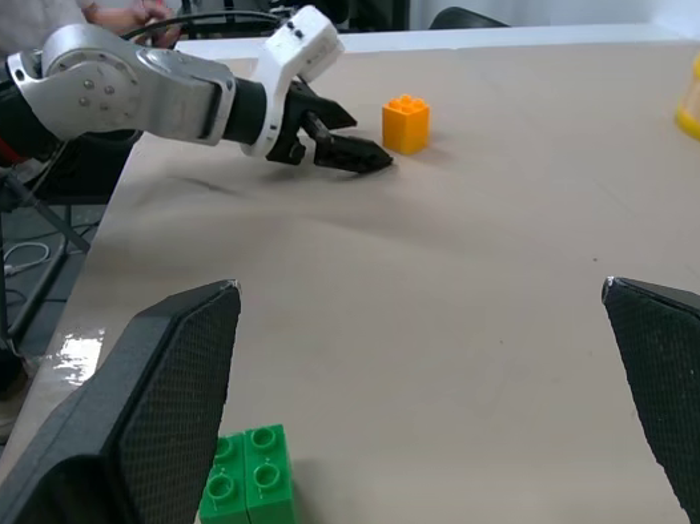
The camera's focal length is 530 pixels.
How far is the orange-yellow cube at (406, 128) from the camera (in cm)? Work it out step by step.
Actual size ≈ 5.1 cm
Edges: (406, 96), (406, 153)
Size in pixels = 153 - 96 = 57 px
Distance from the camera = focal length * actual size / size in pixels = 530 * 5.1 / 57 = 47.4 cm
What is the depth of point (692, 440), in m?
0.075
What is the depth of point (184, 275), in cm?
32.5
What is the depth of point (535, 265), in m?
0.334
